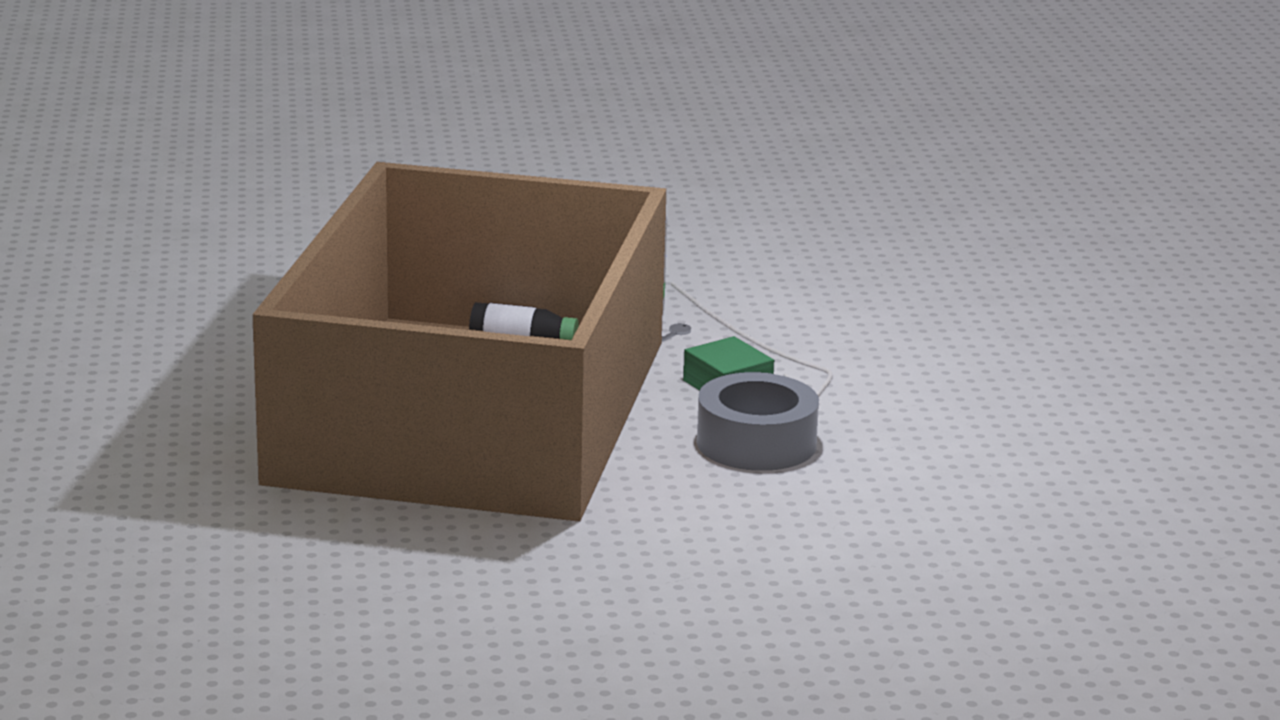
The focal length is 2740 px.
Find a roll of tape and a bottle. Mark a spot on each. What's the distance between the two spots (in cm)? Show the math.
Roll of tape: at (757, 421), depth ~ 253.2 cm
Bottle: at (521, 321), depth ~ 275.0 cm
Difference across the image ~ 24.7 cm
Depth difference = 275.0 - 253.2 = 21.8 cm
Straight-line distance = sqrt(difference across the image**2 + depth difference**2) = sqrt(24.7**2 + 21.8**2) = 32.9 cm
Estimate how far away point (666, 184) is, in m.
3.220
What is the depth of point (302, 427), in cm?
246.1
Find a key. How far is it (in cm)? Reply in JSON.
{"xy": [677, 330], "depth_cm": 282.7}
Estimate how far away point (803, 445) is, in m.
2.557
